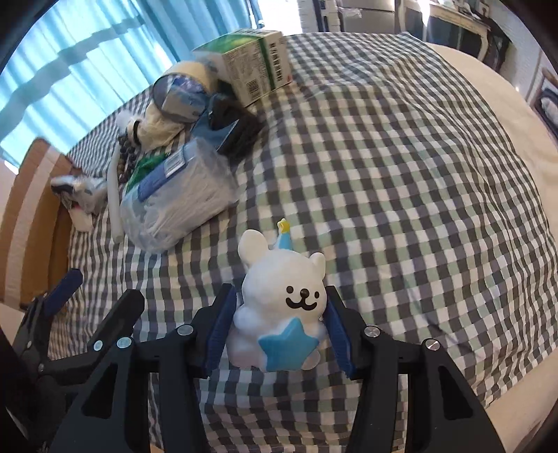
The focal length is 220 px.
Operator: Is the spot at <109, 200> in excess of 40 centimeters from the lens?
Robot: No
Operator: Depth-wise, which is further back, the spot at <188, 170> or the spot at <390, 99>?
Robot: spot at <390, 99>
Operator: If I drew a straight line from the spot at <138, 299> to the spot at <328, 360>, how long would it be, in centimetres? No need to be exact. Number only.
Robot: 12
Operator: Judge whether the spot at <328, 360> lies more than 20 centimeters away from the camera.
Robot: No
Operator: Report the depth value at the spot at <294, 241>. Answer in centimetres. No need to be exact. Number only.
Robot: 14
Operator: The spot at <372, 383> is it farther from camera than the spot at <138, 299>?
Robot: No
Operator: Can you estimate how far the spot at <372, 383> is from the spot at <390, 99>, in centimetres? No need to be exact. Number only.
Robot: 23
